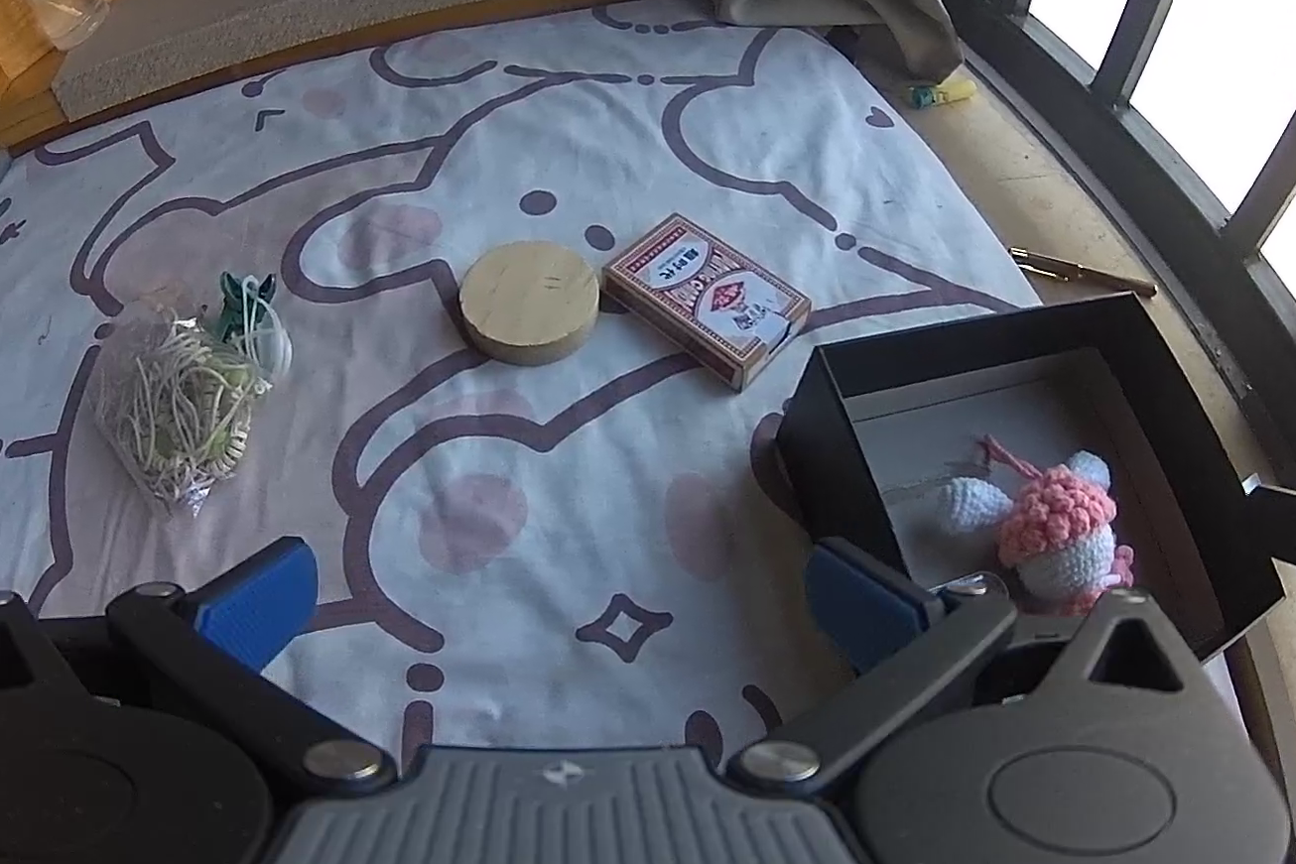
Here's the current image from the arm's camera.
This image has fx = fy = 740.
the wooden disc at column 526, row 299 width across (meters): 0.064
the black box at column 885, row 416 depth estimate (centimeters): 31.7
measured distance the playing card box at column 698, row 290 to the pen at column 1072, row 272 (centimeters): 31.6
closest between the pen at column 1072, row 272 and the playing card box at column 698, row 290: playing card box
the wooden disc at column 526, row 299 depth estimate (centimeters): 34.7
